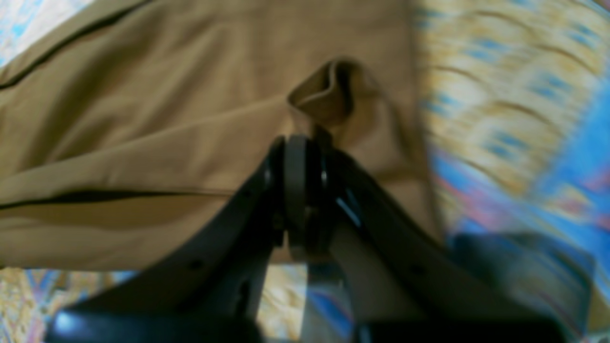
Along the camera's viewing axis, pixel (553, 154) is 9.8 centimeters out.
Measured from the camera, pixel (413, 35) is 12.5 centimeters away.
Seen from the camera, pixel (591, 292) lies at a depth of 8.8 centimeters.
